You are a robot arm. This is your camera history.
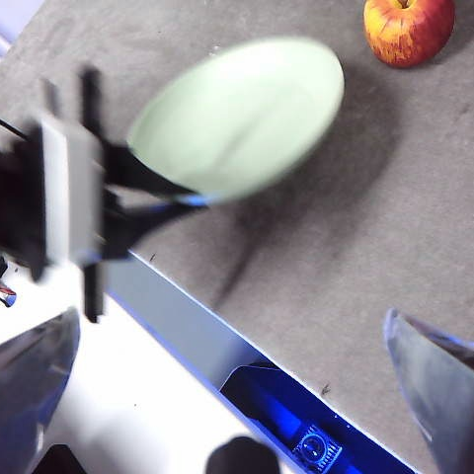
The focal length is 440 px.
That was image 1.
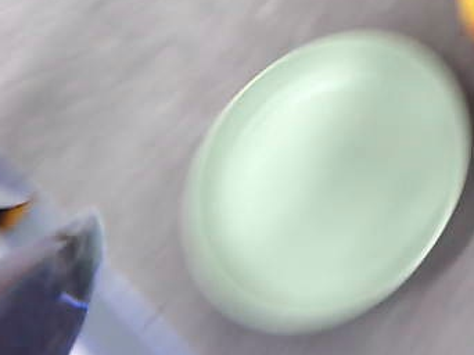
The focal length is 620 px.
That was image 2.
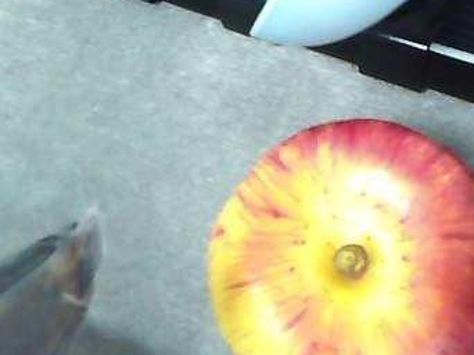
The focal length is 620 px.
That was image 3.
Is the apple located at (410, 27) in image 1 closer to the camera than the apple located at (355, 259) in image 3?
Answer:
No
